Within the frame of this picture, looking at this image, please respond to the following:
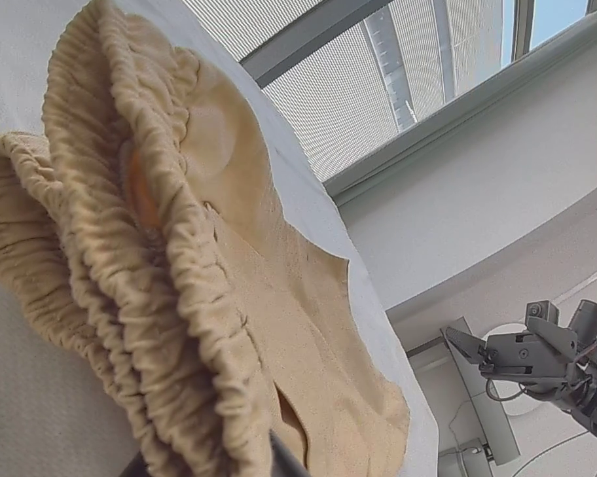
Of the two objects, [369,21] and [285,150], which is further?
[369,21]

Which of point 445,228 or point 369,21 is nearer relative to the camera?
point 369,21

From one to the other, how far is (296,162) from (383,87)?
106.2 centimetres

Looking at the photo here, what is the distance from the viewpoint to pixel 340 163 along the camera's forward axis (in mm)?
2085

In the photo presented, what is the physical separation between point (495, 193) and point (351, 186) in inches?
33.89

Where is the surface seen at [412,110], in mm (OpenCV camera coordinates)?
(685, -735, 1950)

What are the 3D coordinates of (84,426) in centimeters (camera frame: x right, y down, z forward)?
(-6.2, 5.9, 8.0)

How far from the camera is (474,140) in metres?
2.006

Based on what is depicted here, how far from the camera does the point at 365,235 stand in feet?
7.008

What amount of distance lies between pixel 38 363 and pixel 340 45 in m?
1.631

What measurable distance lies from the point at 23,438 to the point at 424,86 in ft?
6.978

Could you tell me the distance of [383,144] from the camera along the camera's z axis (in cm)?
206.6

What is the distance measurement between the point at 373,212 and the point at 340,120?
24.44 inches

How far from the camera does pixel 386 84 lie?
1.716 m

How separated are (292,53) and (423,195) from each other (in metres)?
1.171

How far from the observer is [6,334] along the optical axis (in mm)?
71

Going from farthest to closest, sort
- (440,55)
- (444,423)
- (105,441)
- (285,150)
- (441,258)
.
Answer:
1. (444,423)
2. (441,258)
3. (440,55)
4. (285,150)
5. (105,441)

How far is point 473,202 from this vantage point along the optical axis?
6.433 ft

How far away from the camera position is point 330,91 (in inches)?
63.60

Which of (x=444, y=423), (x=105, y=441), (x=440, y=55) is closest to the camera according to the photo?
(x=105, y=441)

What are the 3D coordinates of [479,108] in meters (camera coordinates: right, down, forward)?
(1.108, -0.757, 1.928)

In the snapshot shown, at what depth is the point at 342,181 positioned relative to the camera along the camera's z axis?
2.091 meters
